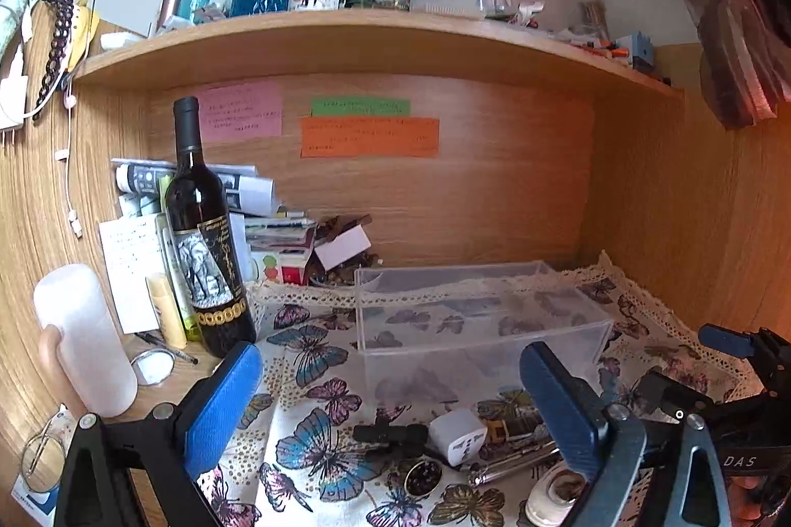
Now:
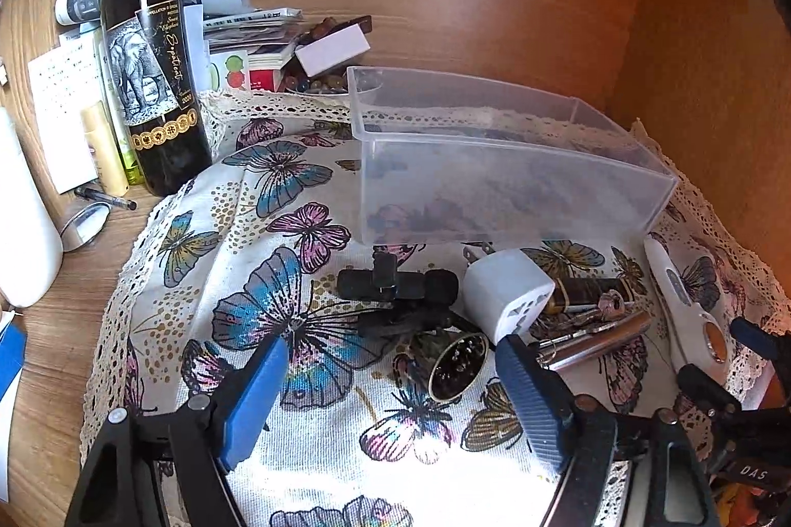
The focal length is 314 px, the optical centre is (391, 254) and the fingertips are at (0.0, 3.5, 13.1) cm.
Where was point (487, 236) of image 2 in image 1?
[455, 396]
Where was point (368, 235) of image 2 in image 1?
[372, 401]
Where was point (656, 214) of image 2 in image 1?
[599, 351]
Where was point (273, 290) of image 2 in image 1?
[313, 436]
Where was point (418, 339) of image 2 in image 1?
[400, 463]
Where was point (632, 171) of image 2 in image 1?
[571, 332]
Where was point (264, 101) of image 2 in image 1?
[293, 291]
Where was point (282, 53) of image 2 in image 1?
[305, 254]
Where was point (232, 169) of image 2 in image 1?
[275, 347]
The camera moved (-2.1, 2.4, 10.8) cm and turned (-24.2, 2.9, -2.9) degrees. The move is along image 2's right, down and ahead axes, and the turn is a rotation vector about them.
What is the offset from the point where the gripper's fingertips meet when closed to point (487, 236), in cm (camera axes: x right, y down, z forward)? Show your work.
Same point in image 1: (455, 396)
Lens distortion: small
With the camera's turn undone = (455, 396) rotated by (24.2, -2.9, 2.9) degrees = (430, 257)
Disparity in x = 430 − 487 = -57 px
Pixels from centre = 430 − 391 = 39 px
Depth = (focal length × move right − pixels from centre × move ahead) / disparity = (314 × (-2.1) − 39 × 10.8) / (-57) = (-659.4 − 421.2) / (-57) = -1080.6 / (-57) = 19.0 cm
Right of the camera ≈ 6.0 cm
Down from the camera ≈ -1.1 cm
Offset = (right, down, depth) − fingertips = (6.0, -1.1, 19.0) − (0.0, 3.5, 13.1) = (6.0, -4.6, 5.9) cm
Between the fingers? no
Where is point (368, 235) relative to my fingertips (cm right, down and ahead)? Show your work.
Same point in image 1: (372, 401)
Lens distortion: too large to triangulate
Estimated depth ≈ 17.9 cm
Right of the camera = (x − centre x) × depth / focal length = (368 − 391) × 17.9 / 314 = -1.3 cm
Down from the camera = (y − centre y) × depth / focal length = (235 − 254) × 17.9 / 314 = -1.1 cm
Offset = (right, down, depth) − fingertips = (-1.3, -1.1, 17.9) − (0.0, 3.5, 13.1) = (-1.3, -4.6, 4.8) cm
Between the fingers? no
